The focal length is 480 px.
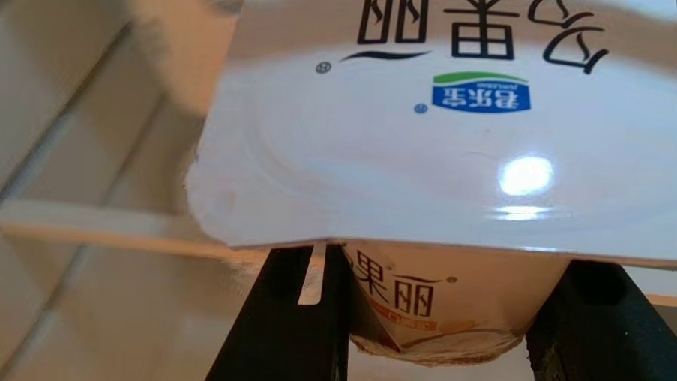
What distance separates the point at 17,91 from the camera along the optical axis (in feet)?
0.467

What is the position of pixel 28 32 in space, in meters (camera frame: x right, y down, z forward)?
(-0.084, -0.043, 0.141)

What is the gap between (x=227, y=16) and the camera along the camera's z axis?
0.418 ft

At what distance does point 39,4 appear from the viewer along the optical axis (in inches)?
5.60

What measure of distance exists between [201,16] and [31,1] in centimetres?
5.0

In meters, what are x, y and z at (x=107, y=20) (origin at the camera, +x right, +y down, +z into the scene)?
(-0.075, -0.056, 0.167)

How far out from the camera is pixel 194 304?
0.892ft

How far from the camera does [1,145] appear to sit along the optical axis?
0.465ft

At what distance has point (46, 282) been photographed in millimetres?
169

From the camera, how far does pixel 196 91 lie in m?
0.153

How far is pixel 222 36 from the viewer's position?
0.437ft

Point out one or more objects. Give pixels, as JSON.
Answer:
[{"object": "cup", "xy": [476, 106]}]
